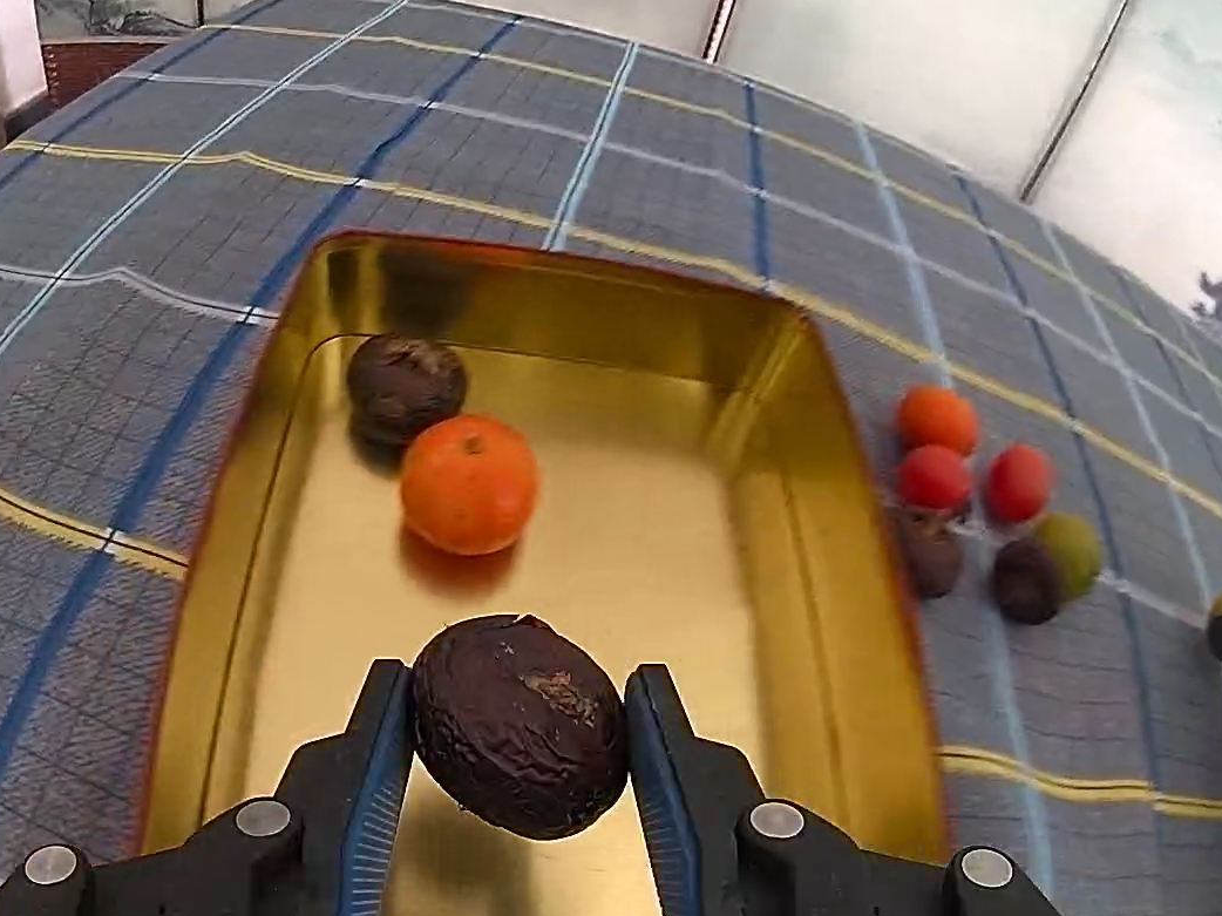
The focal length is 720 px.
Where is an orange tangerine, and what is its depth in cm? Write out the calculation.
Location: (469, 483)
Edges: (469, 413), (469, 558)
Size in the image = 558 - 413 = 145 px
Real size ~ 4.1 cm
Depth = focal length * real size / size in the image = 720 * 4.1 / 145 = 20.4 cm
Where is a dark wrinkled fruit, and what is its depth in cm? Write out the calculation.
Location: (405, 387)
Edges: (347, 391), (466, 391)
Size in the image = 466 - 347 = 119 px
Real size ~ 3.8 cm
Depth = focal length * real size / size in the image = 720 * 3.8 / 119 = 23.0 cm
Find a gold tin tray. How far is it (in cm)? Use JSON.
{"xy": [819, 452], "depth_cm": 22.4}
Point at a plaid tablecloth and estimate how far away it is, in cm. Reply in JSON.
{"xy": [45, 358], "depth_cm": 23.3}
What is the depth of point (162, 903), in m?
0.06
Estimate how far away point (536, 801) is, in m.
0.10
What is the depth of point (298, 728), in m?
0.18
